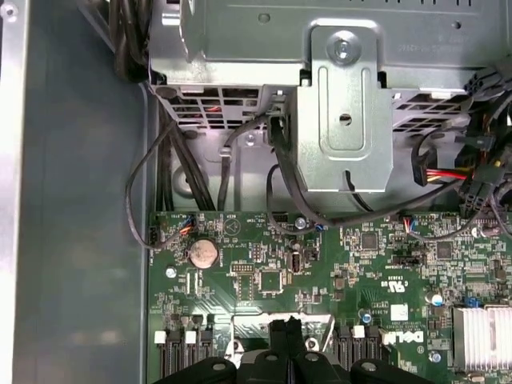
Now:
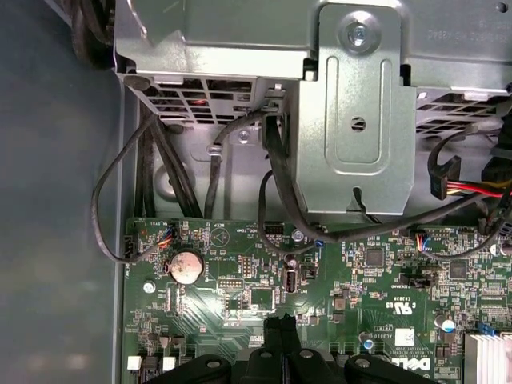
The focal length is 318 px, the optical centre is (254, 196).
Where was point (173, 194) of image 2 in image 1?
[189, 191]
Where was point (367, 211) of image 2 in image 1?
[356, 189]
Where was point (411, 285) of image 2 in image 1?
[402, 264]
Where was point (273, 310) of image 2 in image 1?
[280, 291]
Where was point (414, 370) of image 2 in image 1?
[410, 343]
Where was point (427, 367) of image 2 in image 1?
[421, 339]
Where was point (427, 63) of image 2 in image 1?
[399, 70]
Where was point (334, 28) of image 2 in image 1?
[323, 45]
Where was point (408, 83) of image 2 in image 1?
[385, 86]
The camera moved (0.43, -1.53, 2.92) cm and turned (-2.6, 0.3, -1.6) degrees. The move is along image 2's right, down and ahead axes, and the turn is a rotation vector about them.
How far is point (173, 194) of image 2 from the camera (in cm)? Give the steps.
Same point in image 1: (189, 191)
Lens distortion: small
Corrected for the turn = (189, 191) rotated by (2.6, -0.3, 1.6) degrees = (188, 175)
Disparity in y = 175 - 194 = -19 px
Pixels from centre = 175 - 196 = -21 px
Depth = (focal length * move down - pixels from centre * move ahead) / disparity = (318 * (-1.53) - (-21) * 2.92) / (-19) = (-486.54 - (-61.32)) / (-19) = -425.22 / (-19) = 22.4 cm
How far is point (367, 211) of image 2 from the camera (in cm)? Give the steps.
Same point in image 1: (356, 189)
Lens distortion: small
Corrected for the turn = (356, 189) rotated by (2.6, -0.3, 1.6) degrees = (355, 177)
Disparity in y = 177 - 211 = -34 px
Pixels from centre = 177 - 196 = -19 px
Depth = (focal length * move down - pixels from centre * move ahead) / disparity = (318 * (-1.53) - (-19) * 2.92) / (-34) = (-486.54 - (-55.48)) / (-34) = -431.06 / (-34) = 12.7 cm
